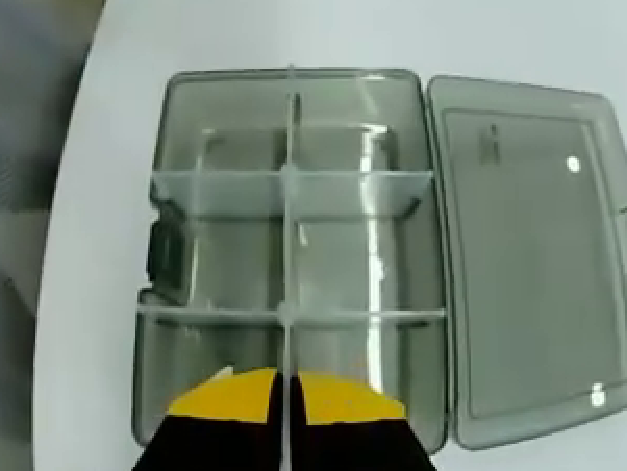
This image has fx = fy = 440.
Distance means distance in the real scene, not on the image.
How long would a straight line from point (121, 138) to point (565, 299) be? Answer: 9.7 in
Nearer to camera: point (121, 138), or point (565, 299)? Answer: Point (565, 299)
What's the front-to-back distance from point (182, 134) to point (36, 144), relative to the camera? Answer: 1.4 in
distance camera point (492, 311) Answer: 7.0 in
Find out if point (121, 121) is farther than 20 in from the camera
Write 1 for yes and 0 for no. Answer: 0
